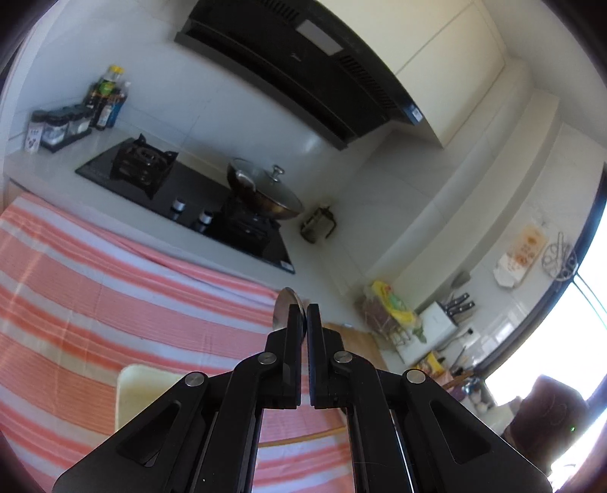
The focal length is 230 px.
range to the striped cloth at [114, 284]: 34.1cm.
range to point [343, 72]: 64.7cm.
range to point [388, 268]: 89.8cm.
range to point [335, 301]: 82.4cm.
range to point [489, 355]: 64.4cm.
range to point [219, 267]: 54.8cm.
